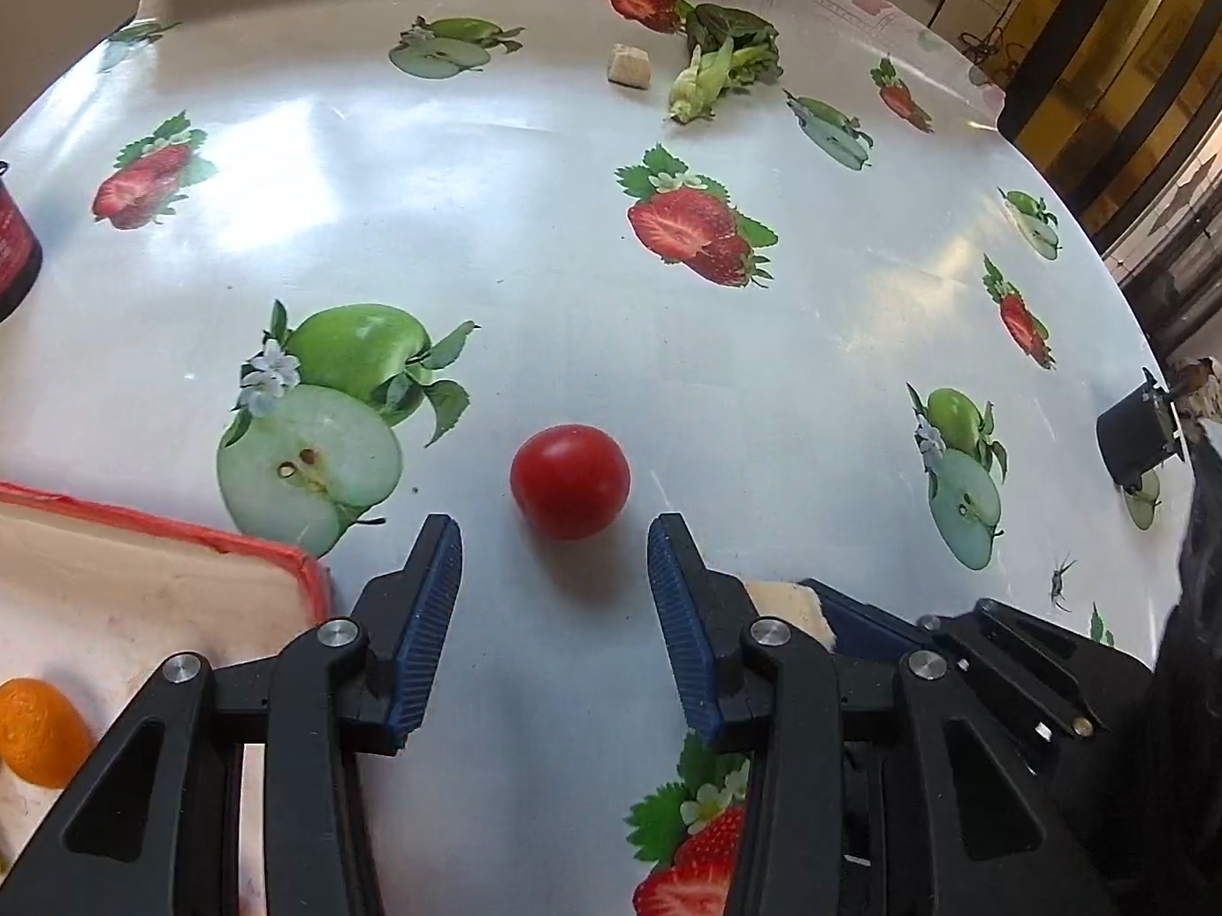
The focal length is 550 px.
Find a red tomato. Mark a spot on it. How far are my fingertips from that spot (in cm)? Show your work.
Where the fingertips would meet: at (551, 530), depth ≈ 13.1 cm
Red tomato: at (569, 481), depth ≈ 14.0 cm
Forward = object depth - fingertip depth = 14.0 - 13.1 = 0.9 cm
Right of the fingertips ≈ 0.5 cm
Down from the fingertips ≈ -1.1 cm
Total distance = √(forward² + right² + down²) = √(0.9² + 0.5² + (-1.1)²) = 1.5 cm
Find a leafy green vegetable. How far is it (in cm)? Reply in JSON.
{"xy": [719, 61], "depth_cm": 28.0}
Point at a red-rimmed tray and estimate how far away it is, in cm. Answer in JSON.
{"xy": [95, 525], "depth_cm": 12.0}
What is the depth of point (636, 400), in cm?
18.5
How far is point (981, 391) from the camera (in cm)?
22.8
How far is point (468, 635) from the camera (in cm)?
14.0
